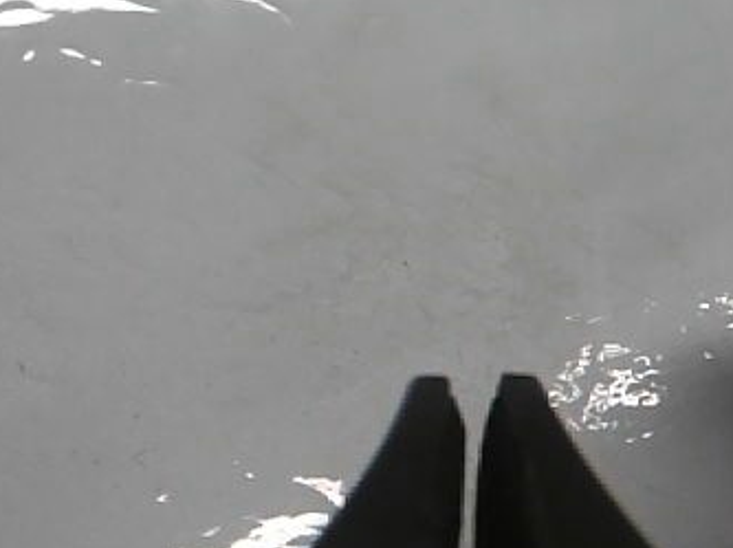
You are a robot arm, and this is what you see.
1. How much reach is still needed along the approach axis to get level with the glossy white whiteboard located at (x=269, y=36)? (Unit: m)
0.191 m.
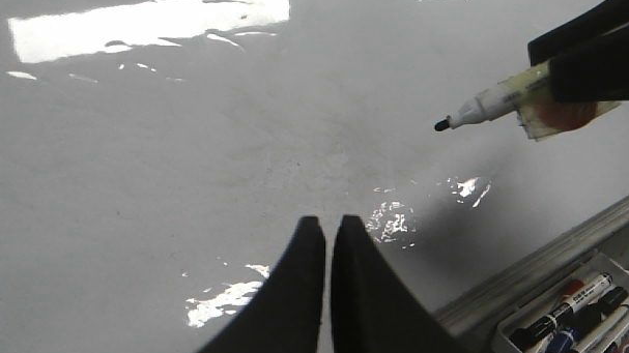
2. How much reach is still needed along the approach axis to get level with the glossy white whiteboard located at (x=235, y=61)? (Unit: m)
0.189 m.
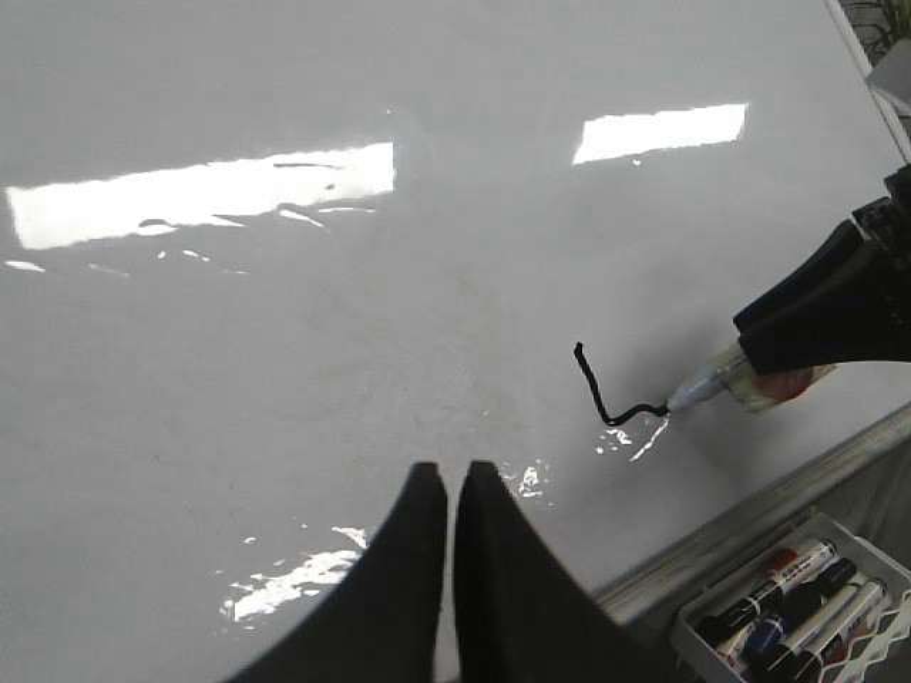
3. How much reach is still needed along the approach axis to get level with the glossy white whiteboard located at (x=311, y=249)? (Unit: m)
0.185 m.
